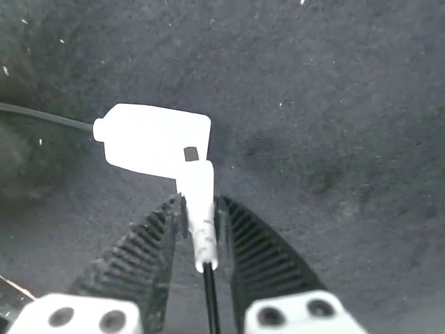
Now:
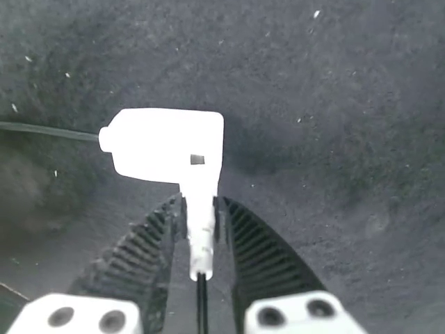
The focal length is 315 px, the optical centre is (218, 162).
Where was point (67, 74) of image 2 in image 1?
[61, 41]
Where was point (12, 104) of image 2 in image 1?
[4, 67]
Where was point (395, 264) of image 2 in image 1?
[363, 255]
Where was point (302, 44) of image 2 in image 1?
[287, 29]
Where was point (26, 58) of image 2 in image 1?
[23, 20]
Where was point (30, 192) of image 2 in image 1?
[12, 159]
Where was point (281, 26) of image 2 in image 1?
[269, 10]
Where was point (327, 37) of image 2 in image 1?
[311, 24]
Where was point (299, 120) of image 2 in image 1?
[280, 104]
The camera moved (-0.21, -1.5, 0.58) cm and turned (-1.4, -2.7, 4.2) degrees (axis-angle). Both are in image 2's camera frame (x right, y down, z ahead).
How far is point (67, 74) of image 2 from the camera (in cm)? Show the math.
Match in image 1: (61, 41)
Lens distortion: small
With the camera's turn undone = (61, 41) rotated by (1.4, 2.7, -4.2) degrees = (69, 46)
Parallax in y = 46 - 74 = -28 px
Pixels from centre = 46 - 162 = -116 px
Depth = (focal length · move down - pixels from centre · move ahead) / parallax = (315 · (-1.5) - (-116) · 0.58) / (-28) = (-472.5 - (-67.28)) / (-28) = -405.22 / (-28) = 14.5 cm
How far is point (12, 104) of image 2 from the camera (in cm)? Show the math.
Match in image 1: (4, 67)
Lens distortion: small
With the camera's turn undone = (4, 67) rotated by (1.4, 2.7, -4.2) degrees = (17, 77)
Parallax in y = 77 - 104 = -27 px
Pixels from centre = 77 - 162 = -85 px
Depth = (focal length · move down - pixels from centre · move ahead) / parallax = (315 · (-1.5) - (-85) · 0.58) / (-27) = (-472.5 - (-49.3)) / (-27) = -423.2 / (-27) = 15.7 cm
